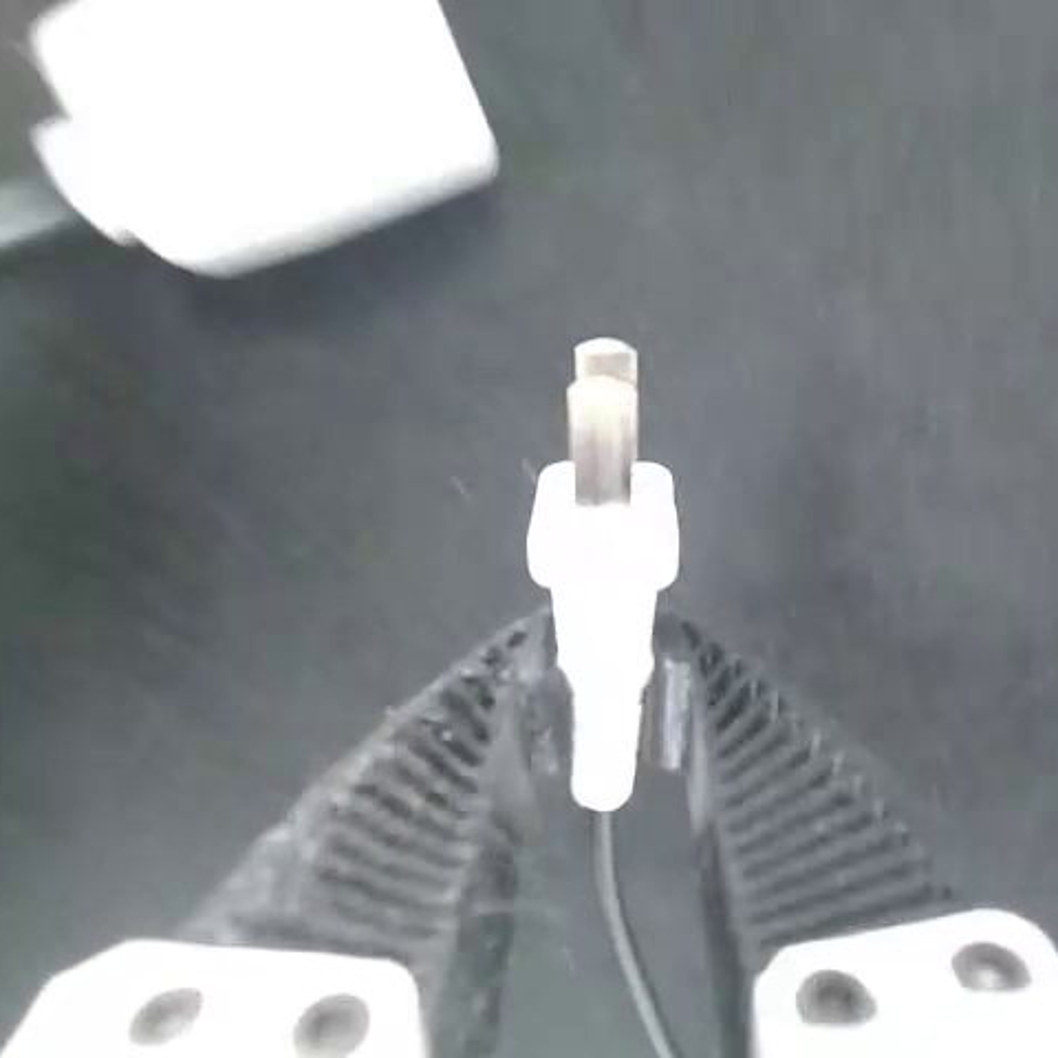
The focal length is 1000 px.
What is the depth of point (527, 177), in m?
0.150
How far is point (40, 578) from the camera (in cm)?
15.3
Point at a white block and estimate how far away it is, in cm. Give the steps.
Position in the image: (258, 122)
Endpoints: (34, 137), (492, 137)
Apparent size = 492 - 34 = 458 px
Physical size ~ 6.5 cm
Distance = focal length * physical size / apparent size = 1000 * 6.5 / 458 = 14.2 cm
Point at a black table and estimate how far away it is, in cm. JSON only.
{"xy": [1041, 329], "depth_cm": 16.2}
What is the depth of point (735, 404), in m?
0.159
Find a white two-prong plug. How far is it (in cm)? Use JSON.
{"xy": [602, 543], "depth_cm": 11.1}
